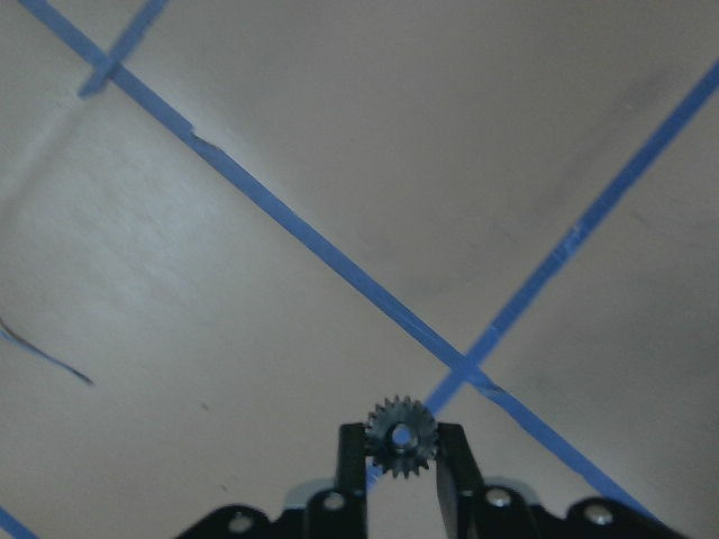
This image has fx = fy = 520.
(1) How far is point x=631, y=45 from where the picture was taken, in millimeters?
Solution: 268
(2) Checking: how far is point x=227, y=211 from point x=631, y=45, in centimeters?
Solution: 23
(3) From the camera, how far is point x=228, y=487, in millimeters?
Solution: 294
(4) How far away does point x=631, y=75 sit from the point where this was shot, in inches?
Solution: 11
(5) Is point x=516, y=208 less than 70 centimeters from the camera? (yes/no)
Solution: Yes
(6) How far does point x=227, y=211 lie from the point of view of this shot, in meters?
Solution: 0.28
